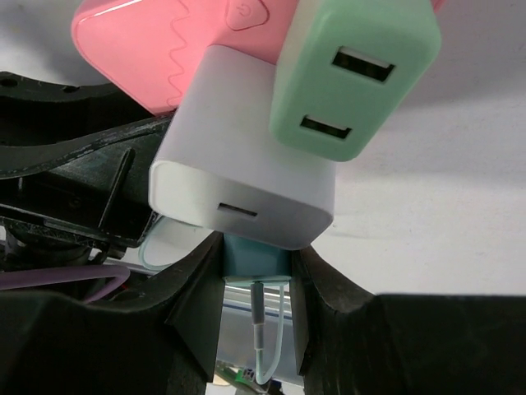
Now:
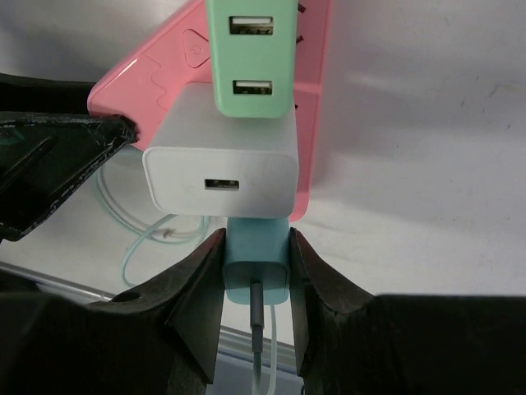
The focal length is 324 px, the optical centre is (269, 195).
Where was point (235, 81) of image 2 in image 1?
moved
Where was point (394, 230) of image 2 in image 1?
[494, 123]
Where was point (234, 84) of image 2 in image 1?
moved
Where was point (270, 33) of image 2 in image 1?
moved
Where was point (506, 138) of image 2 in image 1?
out of view
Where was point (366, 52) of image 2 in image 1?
out of view
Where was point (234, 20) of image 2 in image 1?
moved
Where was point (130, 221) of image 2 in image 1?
hidden
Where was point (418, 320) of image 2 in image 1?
on the gripper
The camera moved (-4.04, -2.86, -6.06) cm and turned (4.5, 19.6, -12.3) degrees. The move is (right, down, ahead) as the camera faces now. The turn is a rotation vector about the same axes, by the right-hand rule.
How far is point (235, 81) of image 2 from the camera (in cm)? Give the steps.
In image 1: it moved, so can't triangulate
Depth ≈ 10.1 cm
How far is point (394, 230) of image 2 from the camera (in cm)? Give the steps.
In image 1: (494, 123)
Lens distortion: small
With the camera's turn undone = (494, 123) rotated by (-4.5, -19.6, 12.3) degrees = (362, 189)
Parallax in y = 189 − 230 = -41 px
Pixels from centre = 189 − 195 = -6 px
Depth = (focal length × move down − pixels from centre × move ahead) / parallax = (324 × (-2.86) − (-6) × (-6.06)) / (-41) = (-926.64 − 36.36) / (-41) = -963 / (-41) = 23.5 cm
